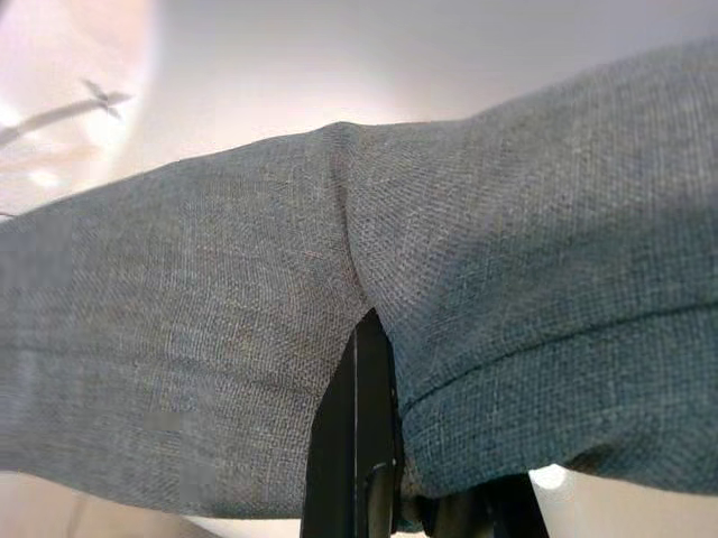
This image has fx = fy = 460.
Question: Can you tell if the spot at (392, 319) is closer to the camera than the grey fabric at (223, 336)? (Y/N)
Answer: Y

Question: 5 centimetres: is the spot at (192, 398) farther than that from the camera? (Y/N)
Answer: Y

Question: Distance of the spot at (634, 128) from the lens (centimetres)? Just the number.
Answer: 7

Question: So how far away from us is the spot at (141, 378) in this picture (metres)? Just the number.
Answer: 0.11

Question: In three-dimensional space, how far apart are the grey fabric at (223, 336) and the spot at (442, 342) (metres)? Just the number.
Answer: 0.06

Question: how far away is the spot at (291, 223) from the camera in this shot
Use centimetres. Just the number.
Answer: 12

